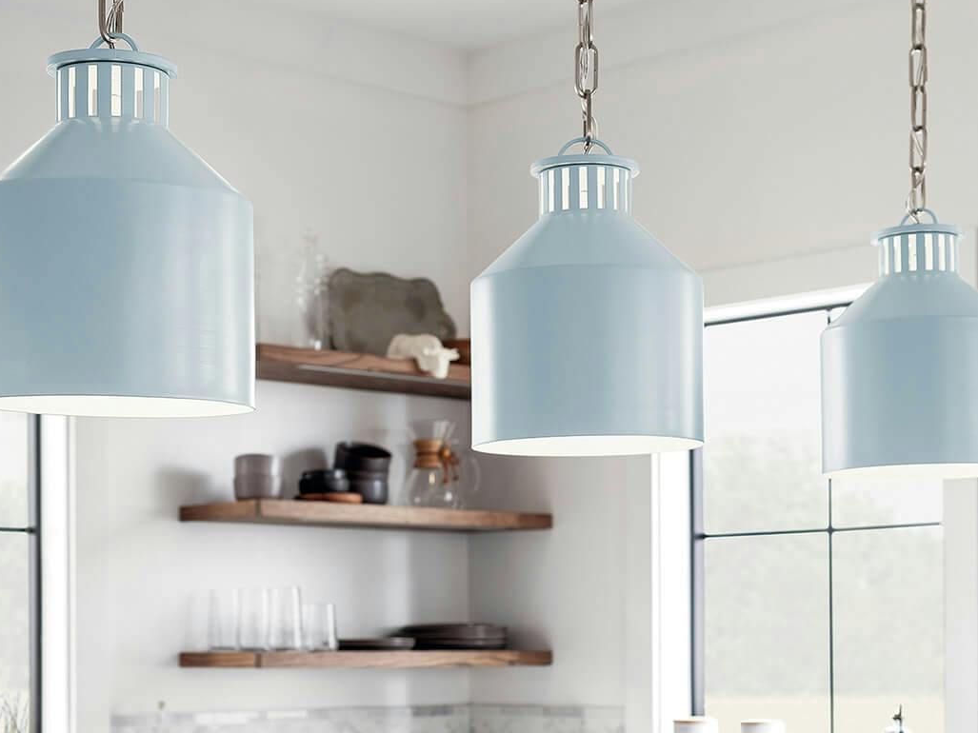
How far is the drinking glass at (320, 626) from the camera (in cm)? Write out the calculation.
Edges: (320, 602), (320, 651)
Physical size ≈ 13.1 cm
Size in the image = 651 - 602 = 49 px
Focal length ≈ 1830 px
Depth = focal length × physical size / size in the image = 1830 × 13.1 / 49 = 489.2 cm
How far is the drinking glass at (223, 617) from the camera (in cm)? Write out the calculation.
Edges: (223, 592), (223, 649)
Physical size ≈ 15.3 cm
Size in the image = 649 - 592 = 57 px
Depth = focal length × physical size / size in the image = 1830 × 15.3 / 57 = 491.2 cm
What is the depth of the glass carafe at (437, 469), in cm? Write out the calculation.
Edges: (441, 420), (441, 507)
Physical size ≈ 24.7 cm
Size in the image = 507 - 420 = 87 px
Depth = focal length × physical size / size in the image = 1830 × 24.7 / 87 = 519.6 cm
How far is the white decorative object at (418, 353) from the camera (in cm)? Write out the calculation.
Edges: (391, 339), (450, 366)
Physical size ≈ 17.9 cm
Size in the image = √((450 - 391)² + (366 - 339)²) = 65 px
Depth = focal length × physical size / size in the image = 1830 × 17.9 / 65 = 504.0 cm
